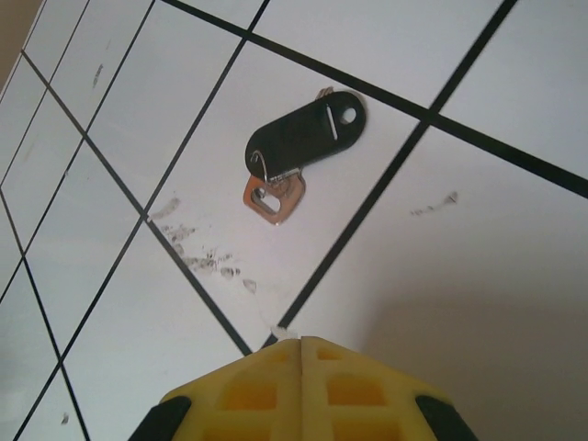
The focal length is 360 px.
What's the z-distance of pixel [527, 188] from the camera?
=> 3.6 in.
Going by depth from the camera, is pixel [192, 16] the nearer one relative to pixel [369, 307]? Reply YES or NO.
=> NO.
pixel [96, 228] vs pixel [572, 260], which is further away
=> Pixel [96, 228].
